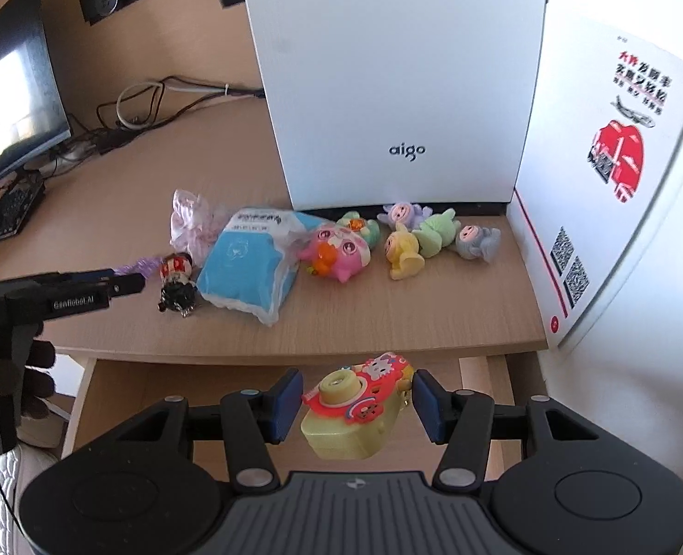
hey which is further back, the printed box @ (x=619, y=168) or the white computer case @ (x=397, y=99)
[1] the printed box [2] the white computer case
2
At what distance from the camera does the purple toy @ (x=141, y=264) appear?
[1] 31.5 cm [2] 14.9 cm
1
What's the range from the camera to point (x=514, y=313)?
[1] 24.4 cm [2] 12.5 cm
1
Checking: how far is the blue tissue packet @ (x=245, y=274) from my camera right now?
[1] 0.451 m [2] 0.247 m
2
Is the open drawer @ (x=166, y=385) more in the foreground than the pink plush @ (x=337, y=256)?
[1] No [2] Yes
1
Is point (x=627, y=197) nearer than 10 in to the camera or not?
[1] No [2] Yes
2
